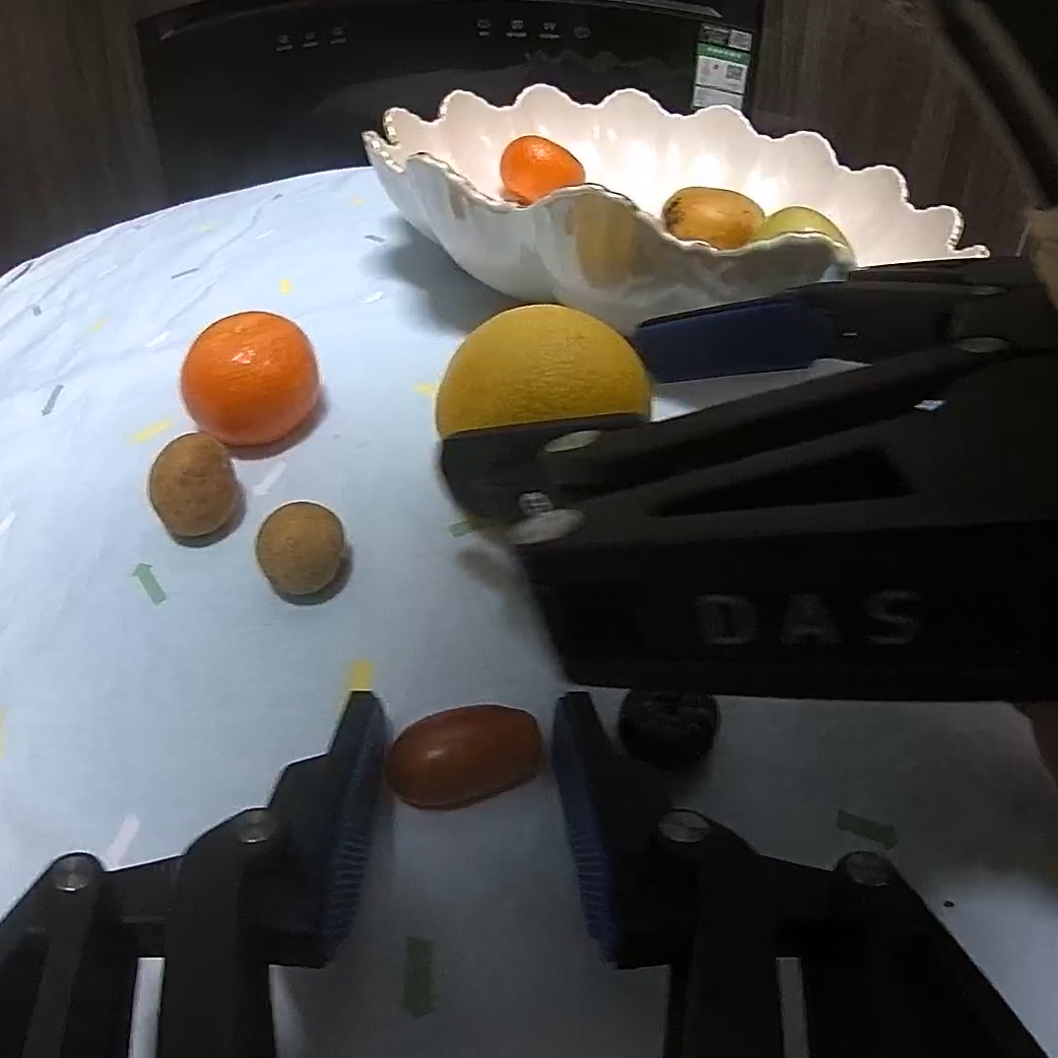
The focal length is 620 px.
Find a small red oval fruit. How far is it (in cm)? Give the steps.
Pixel: (465, 754)
Opposite edges: (388, 779), (541, 732)
Size in the image = √((541 - 388)² + (779 - 732)²) = 160 px
Actual size ≈ 3.0 cm
Distance = focal length · actual size / size in the image = 620 · 3.0 / 160 = 11.6 cm
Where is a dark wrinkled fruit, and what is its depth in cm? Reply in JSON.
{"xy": [667, 726], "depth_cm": 11.4}
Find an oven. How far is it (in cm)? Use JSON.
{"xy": [457, 57], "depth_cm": 41.2}
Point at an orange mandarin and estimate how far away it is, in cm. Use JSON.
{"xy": [250, 375], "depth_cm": 16.8}
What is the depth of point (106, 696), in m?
0.13
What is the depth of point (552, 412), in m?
0.13
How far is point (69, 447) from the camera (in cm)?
18.7
